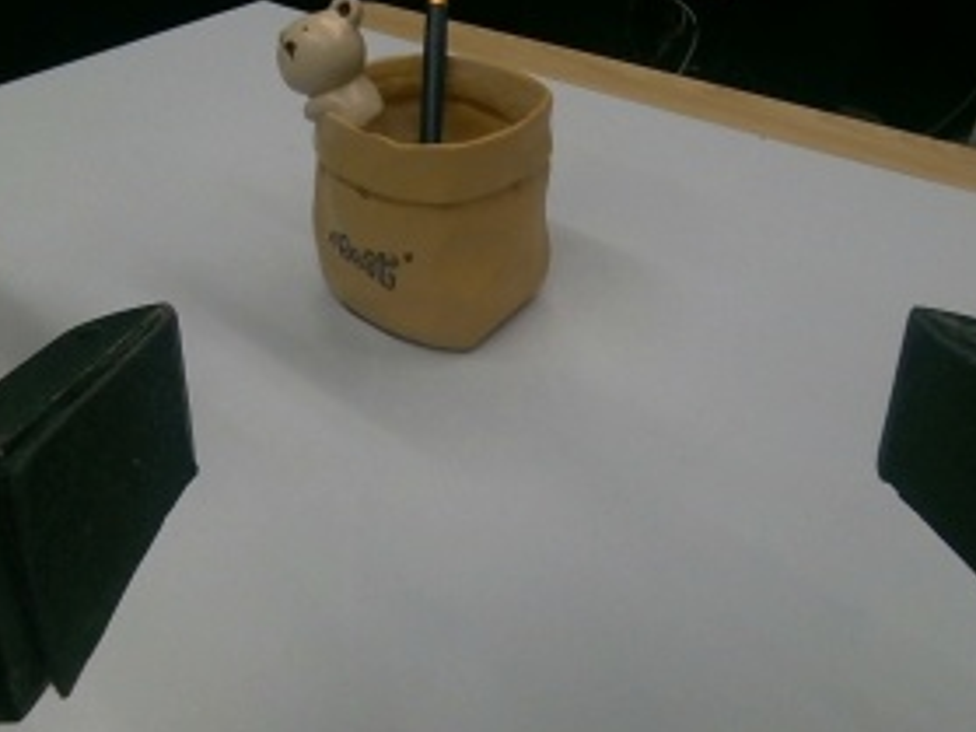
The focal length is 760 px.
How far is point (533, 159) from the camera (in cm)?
23.1
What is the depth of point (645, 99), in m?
0.47
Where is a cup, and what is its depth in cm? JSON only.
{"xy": [435, 232], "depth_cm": 22.9}
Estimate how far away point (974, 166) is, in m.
0.39
